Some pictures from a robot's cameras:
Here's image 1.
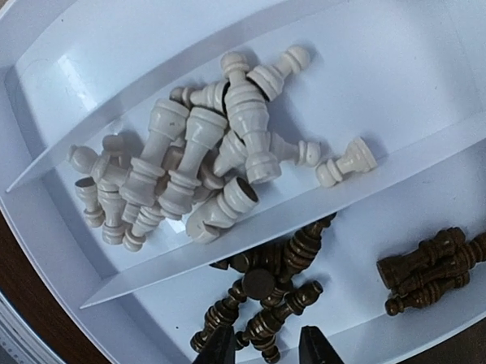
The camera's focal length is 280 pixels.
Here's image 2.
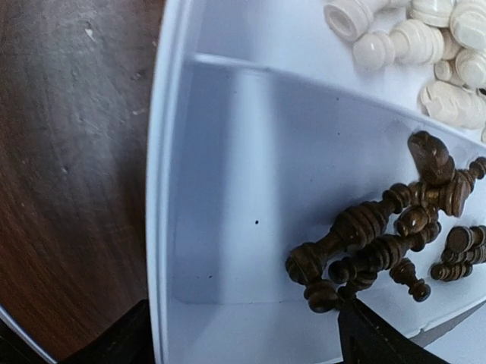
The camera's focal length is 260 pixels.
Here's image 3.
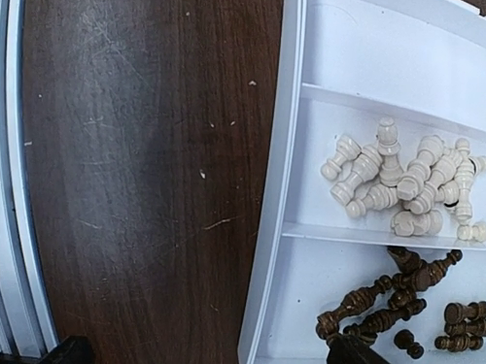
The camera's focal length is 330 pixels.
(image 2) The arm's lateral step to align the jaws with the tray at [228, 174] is 0.3 inches left.
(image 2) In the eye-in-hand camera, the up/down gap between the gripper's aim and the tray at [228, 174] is 2.1 inches up.
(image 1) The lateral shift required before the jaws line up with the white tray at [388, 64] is 2.3 inches right.
